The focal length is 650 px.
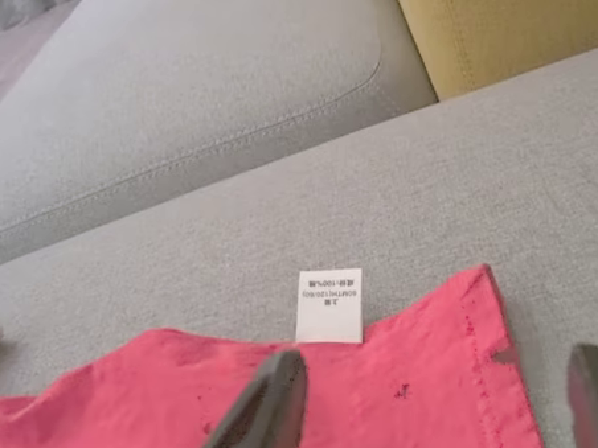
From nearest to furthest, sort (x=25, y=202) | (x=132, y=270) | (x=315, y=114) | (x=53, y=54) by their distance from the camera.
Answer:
1. (x=132, y=270)
2. (x=315, y=114)
3. (x=25, y=202)
4. (x=53, y=54)

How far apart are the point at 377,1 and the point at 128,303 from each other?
528 mm

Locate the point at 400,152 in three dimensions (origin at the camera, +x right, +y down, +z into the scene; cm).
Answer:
(5.9, -4.2, 38.6)

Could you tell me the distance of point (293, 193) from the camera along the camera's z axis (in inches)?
15.45

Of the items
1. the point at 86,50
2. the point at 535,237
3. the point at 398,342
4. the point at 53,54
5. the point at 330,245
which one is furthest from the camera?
the point at 53,54

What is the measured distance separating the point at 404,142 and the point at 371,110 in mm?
214

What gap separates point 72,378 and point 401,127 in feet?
0.80

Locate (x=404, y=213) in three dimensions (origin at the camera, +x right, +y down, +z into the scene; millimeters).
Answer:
(52, -6, 322)

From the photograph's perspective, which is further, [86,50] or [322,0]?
[86,50]

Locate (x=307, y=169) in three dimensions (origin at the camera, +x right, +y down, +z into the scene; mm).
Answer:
(7, -33, 419)

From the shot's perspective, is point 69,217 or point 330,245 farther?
point 69,217

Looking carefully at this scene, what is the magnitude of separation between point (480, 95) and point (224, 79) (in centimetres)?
30.8

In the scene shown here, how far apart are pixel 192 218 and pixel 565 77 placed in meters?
0.24

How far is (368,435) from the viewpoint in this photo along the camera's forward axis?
21.4cm

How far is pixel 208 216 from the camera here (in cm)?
41.4

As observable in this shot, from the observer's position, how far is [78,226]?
0.66 m

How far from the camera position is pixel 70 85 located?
2.662 ft

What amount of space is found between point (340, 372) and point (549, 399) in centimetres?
7.8

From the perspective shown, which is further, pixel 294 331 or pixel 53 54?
pixel 53 54

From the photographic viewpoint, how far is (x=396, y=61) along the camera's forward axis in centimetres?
63.9

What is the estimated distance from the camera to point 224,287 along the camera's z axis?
0.33m

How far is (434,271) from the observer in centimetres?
27.6

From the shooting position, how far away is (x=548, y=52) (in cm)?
50.9
